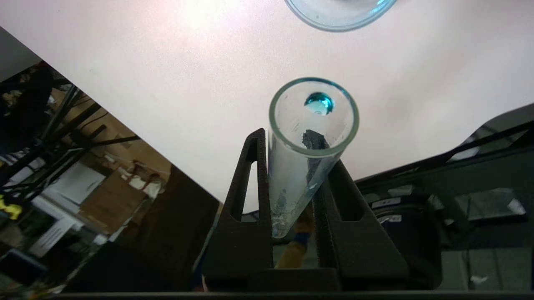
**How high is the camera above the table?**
It's 250 millimeters up.

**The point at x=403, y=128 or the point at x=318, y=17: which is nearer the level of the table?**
It's the point at x=403, y=128.

